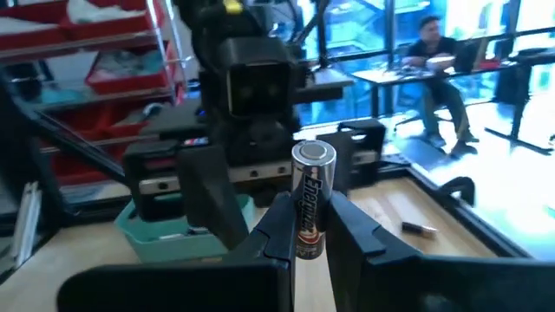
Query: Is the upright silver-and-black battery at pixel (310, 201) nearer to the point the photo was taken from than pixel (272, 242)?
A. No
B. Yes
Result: A
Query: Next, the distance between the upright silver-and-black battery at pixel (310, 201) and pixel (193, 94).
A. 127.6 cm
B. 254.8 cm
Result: B
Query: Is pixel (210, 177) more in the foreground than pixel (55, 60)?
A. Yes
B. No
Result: A
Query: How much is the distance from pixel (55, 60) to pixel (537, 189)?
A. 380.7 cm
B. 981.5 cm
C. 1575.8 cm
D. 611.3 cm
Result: A
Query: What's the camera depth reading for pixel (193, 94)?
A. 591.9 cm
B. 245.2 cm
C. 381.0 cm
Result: B
